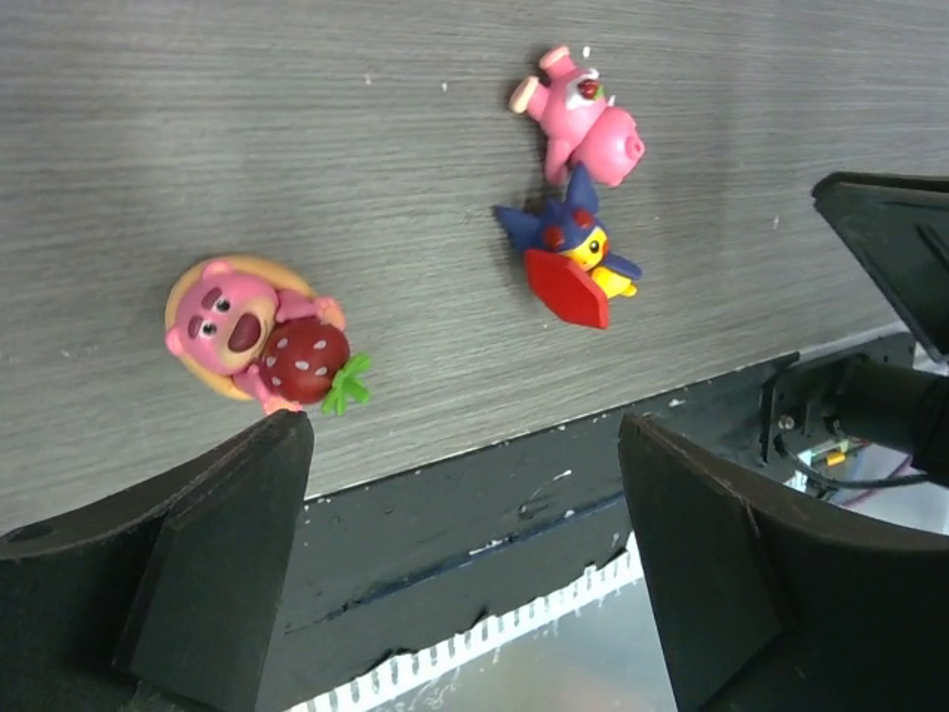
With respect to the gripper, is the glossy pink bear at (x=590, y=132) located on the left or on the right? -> right
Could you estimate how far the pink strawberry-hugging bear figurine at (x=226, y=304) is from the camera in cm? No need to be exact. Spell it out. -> nineteen centimetres
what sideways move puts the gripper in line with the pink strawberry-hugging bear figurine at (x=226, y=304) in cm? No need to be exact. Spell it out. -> left: eight centimetres
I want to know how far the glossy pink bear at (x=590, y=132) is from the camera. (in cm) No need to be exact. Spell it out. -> twenty-six centimetres
